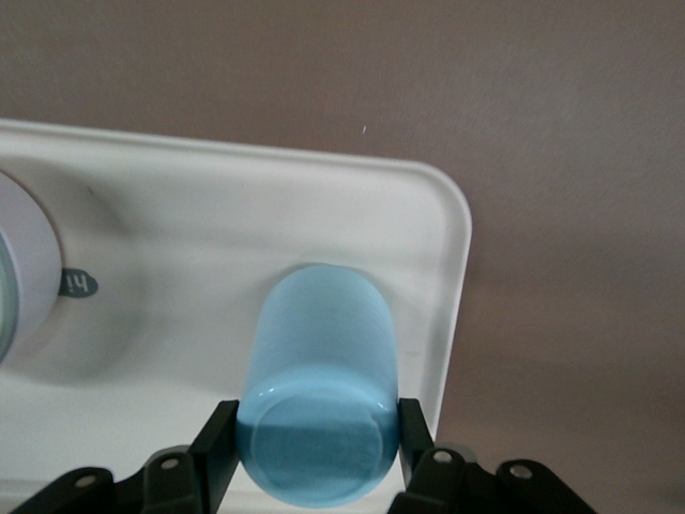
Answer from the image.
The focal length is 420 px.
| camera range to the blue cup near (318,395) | 5.1 in |
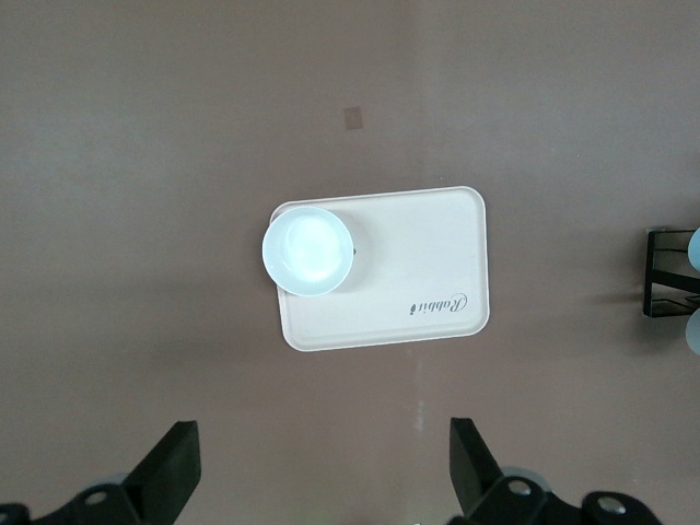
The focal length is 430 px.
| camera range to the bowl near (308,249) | 23.2 in |
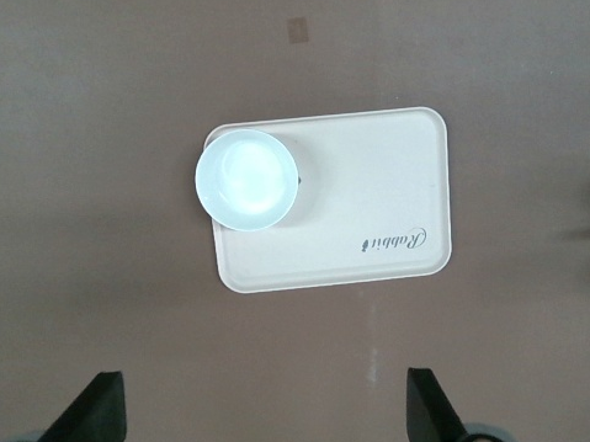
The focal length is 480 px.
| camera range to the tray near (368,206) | 24.3 in |
